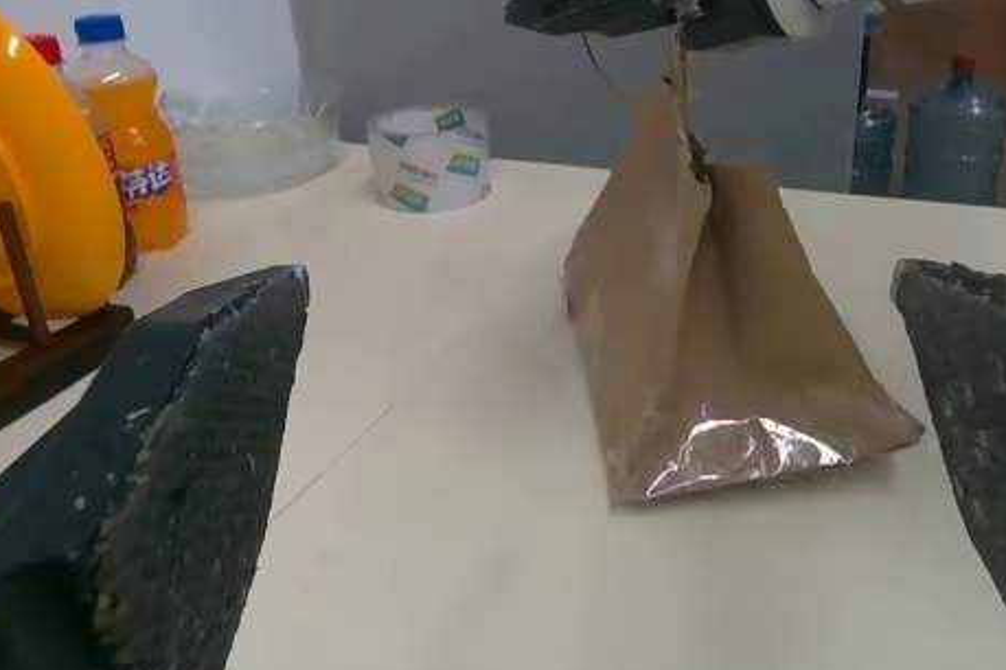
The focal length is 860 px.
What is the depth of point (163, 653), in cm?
6.4
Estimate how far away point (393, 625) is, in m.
0.277
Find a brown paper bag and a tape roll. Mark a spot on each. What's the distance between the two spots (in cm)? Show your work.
Brown paper bag: at (728, 377), depth: about 32.8 cm
Tape roll: at (428, 147), depth: about 60.9 cm
Offset across the image: about 18.5 cm
Depth offset = 60.9 - 32.8 = 28.1 cm
Distance = sqrt(offset across the image^2 + depth offset^2) = sqrt(18.5^2 + 28.1^2) = 33.6 cm
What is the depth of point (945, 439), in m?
0.093
